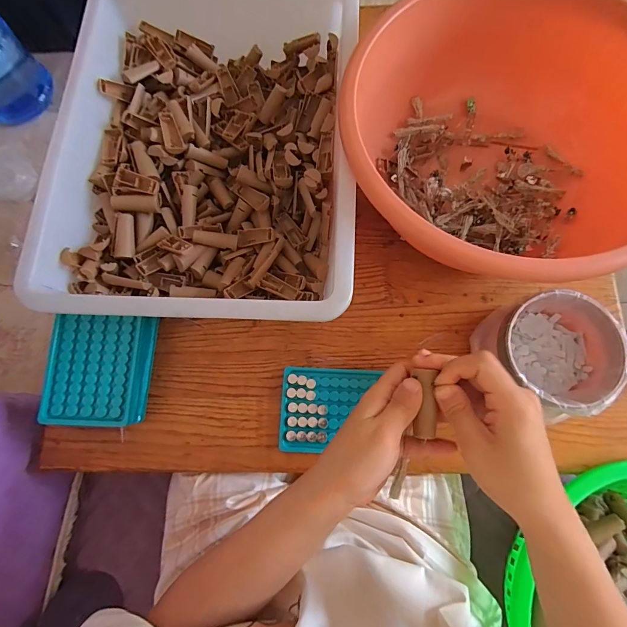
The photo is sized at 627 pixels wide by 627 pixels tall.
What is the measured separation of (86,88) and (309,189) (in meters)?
0.272

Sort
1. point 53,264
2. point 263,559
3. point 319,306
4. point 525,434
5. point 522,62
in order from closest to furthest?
point 525,434 < point 263,559 < point 319,306 < point 53,264 < point 522,62

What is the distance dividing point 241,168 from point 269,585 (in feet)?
1.350

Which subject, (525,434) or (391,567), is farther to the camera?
(391,567)

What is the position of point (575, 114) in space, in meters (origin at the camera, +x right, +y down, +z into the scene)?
(0.321, -0.244, 0.429)

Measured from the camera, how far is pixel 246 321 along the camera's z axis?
458 mm

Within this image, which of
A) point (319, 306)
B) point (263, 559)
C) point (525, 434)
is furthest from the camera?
point (319, 306)

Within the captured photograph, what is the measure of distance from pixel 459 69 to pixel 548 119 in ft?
0.430

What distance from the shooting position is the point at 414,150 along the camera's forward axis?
0.483 m

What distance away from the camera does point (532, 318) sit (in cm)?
41.3

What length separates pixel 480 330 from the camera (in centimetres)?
41.5

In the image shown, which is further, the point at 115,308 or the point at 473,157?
the point at 473,157

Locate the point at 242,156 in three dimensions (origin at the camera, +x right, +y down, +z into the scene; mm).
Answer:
(-89, -196, 453)

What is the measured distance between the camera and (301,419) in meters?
0.422

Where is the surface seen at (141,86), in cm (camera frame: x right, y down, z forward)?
(-20.8, -27.5, 44.1)

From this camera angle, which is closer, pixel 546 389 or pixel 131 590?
pixel 546 389

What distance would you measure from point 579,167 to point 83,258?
0.605m

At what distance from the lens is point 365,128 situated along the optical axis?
48.8 cm

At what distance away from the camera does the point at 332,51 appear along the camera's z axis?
44.8 centimetres

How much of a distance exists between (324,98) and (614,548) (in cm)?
62.3

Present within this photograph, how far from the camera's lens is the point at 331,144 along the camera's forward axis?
1.333 ft

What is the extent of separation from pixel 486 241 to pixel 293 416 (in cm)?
31.4

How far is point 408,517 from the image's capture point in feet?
1.290
